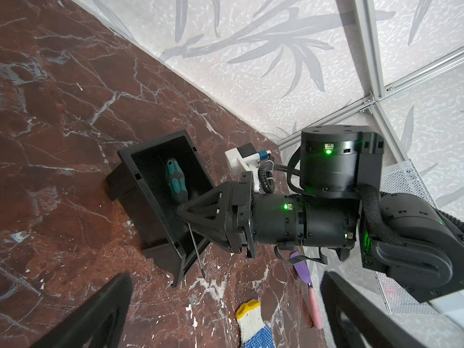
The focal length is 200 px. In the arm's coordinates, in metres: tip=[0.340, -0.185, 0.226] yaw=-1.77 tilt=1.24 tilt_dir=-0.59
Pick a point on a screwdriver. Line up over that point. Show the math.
Screwdriver: pixel (174, 180)
Where the gripper would land: (76, 303)
Offset right in the picture ≈ 0.067 m
Offset up in the picture ≈ 0.158 m
Picture right, in the arm's axes = (cos(yaw), sin(yaw)) = (cos(-1.77), sin(-1.77)) = (-0.198, -0.980)
Picture up, in the arm's axes = (-sin(yaw), cos(yaw)) = (0.980, -0.198)
Move = offset right · picture right + offset up · picture up = 0.067 · (-0.198, -0.980) + 0.158 · (0.980, -0.198) = (0.142, -0.097) m
Target = tip + move = (0.340, -0.185) + (0.142, -0.097) = (0.482, -0.282) m
Distance to move = √(0.142² + (-0.097)²) = 0.172 m
Lined up before the move (within 0.02 m)? 0.172 ≥ 0.02, so no
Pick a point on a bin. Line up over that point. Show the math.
Bin: pixel (129, 157)
Where the gripper would land: (76, 303)
Offset right in the picture ≈ -0.020 m (measured in the arm's xy plane; from this camera angle, the point appears right of the landing spot)
Offset up in the picture ≈ 0.133 m
Picture right, in the arm's axes = (cos(yaw), sin(yaw)) = (cos(-1.77), sin(-1.77)) = (-0.198, -0.980)
Picture up, in the arm's axes = (-sin(yaw), cos(yaw)) = (0.980, -0.198)
Move = offset right · picture right + offset up · picture up = -0.020 · (-0.198, -0.980) + 0.133 · (0.980, -0.198) = (0.134, -0.007) m
Target = tip + move = (0.340, -0.185) + (0.134, -0.007) = (0.474, -0.192) m
Distance to move = √(0.134² + (-0.007)²) = 0.134 m
Lined up before the move (within 0.02 m)? 0.134 ≥ 0.02, so no
